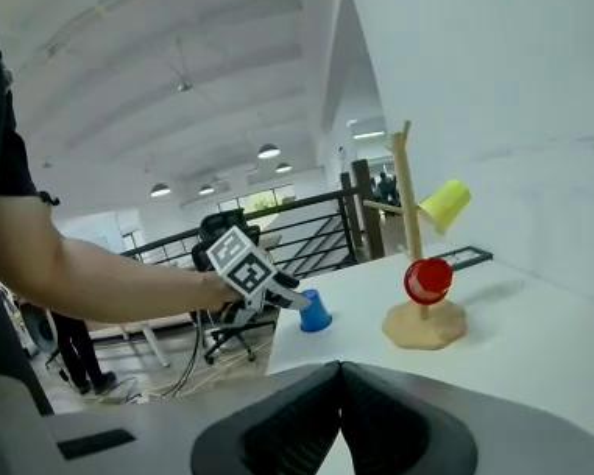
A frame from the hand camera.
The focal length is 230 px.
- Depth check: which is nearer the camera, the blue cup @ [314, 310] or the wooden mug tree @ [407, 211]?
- the wooden mug tree
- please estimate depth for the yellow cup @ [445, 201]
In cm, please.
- 31.7 cm
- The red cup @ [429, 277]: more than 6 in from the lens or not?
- yes
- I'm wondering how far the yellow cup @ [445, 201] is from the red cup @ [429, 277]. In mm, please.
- 128 mm
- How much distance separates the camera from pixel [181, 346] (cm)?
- 219.0 cm
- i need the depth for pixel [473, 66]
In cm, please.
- 40.7 cm
